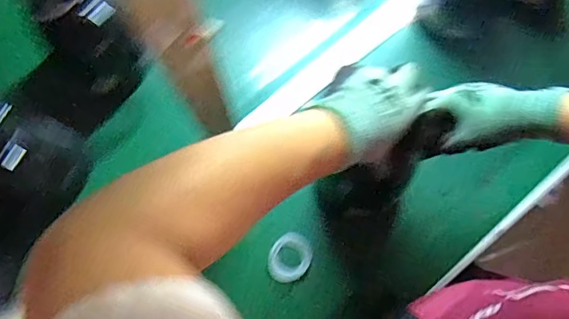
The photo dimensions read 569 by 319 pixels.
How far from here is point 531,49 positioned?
0.800m

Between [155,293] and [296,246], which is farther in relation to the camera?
[296,246]

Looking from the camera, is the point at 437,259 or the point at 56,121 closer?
the point at 56,121

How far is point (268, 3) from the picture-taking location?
2.753ft

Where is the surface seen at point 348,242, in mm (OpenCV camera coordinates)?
(98, 126, 735)

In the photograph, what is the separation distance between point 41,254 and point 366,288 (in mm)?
576

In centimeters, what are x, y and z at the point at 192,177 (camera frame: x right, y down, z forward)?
(-5.4, 1.1, 28.2)

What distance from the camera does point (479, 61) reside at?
81.6cm

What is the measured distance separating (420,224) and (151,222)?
21.93 inches

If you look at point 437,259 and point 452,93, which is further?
point 437,259

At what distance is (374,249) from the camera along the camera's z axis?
2.420 ft

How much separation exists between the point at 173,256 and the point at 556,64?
80.1cm

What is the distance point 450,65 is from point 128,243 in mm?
717

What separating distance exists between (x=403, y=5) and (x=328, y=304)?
51.4cm

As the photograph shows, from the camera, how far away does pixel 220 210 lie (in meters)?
0.280

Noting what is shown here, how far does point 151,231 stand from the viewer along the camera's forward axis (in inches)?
9.69

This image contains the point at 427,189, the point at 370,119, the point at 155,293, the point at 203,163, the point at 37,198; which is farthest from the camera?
the point at 427,189

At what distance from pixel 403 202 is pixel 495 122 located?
0.821 ft

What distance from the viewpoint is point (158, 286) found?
0.675 ft

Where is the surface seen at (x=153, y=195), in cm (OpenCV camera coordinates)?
(-7.1, 2.0, 26.4)

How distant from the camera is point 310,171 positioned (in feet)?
1.135

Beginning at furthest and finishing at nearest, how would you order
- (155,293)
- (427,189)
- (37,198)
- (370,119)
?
1. (427,189)
2. (37,198)
3. (370,119)
4. (155,293)

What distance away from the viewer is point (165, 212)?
0.258 meters
